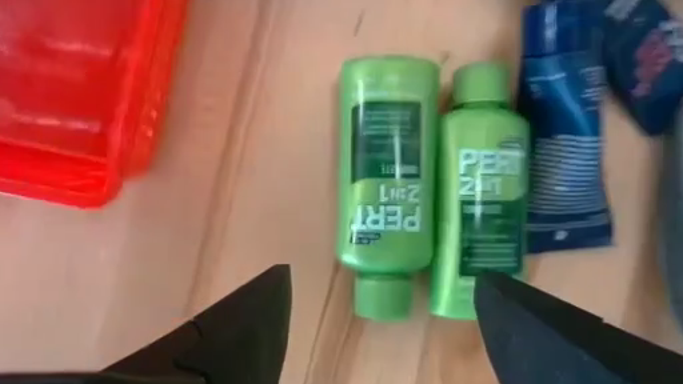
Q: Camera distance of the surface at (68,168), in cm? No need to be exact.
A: 15
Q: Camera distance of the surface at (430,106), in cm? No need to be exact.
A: 16
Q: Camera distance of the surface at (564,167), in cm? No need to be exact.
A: 16
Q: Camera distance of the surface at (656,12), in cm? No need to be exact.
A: 18
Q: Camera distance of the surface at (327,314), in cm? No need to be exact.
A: 18
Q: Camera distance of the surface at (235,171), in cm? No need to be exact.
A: 18
